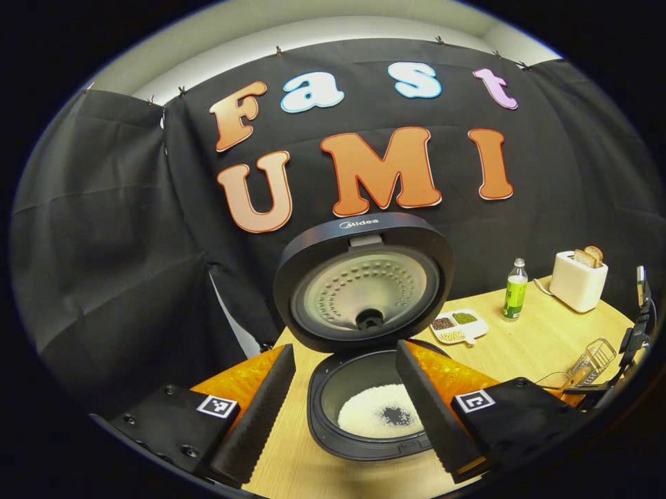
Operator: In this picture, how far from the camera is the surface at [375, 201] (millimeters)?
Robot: ~676 mm
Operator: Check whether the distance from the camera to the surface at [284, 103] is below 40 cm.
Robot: No
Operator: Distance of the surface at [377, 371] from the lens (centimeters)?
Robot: ~33.1 cm
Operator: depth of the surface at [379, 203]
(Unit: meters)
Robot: ~0.676 m
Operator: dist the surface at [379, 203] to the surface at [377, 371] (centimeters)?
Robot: ~54.2 cm
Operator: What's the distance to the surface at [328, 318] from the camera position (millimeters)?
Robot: ~312 mm
